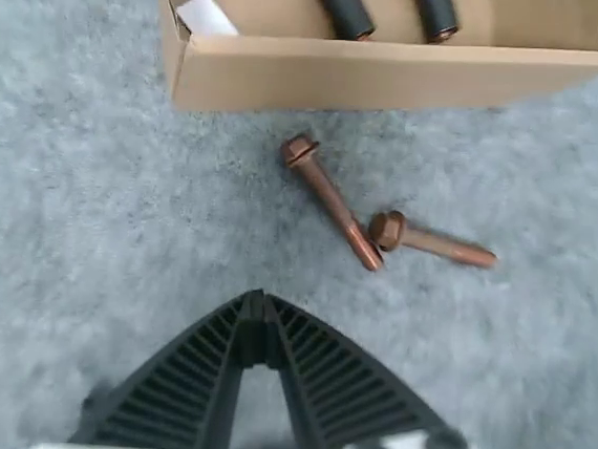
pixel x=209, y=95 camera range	20 cm.
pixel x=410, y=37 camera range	25 cm.
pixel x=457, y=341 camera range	25 cm.
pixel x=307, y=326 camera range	11 cm.
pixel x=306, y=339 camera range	11 cm.
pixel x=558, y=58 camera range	20 cm.
